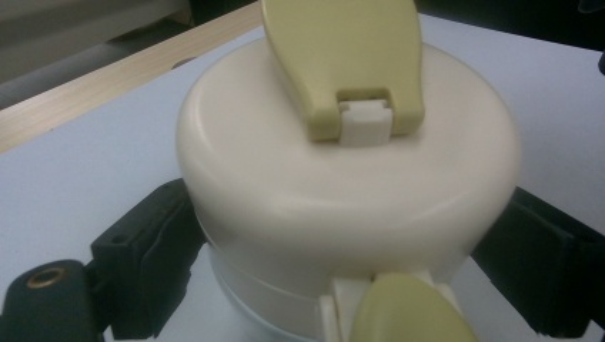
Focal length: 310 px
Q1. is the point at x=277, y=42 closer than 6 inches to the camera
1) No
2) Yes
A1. 2) Yes

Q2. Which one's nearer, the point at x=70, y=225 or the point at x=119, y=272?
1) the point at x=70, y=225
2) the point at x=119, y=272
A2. 2) the point at x=119, y=272

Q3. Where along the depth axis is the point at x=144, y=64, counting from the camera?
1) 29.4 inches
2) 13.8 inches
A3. 2) 13.8 inches

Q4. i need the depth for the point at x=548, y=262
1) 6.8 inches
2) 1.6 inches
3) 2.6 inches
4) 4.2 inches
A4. 3) 2.6 inches

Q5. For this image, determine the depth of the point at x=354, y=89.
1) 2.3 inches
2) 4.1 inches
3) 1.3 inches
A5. 1) 2.3 inches

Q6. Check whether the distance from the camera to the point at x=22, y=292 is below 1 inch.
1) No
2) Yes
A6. 1) No

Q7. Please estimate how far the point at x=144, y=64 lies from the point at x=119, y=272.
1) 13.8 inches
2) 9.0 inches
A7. 1) 13.8 inches

